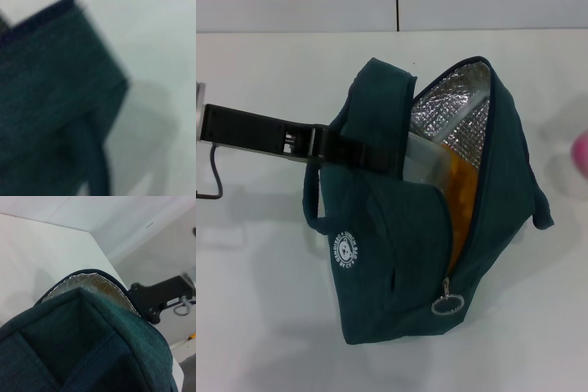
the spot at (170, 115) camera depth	34.7 cm
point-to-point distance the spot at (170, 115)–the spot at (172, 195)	7.3 cm
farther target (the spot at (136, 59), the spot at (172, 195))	the spot at (136, 59)
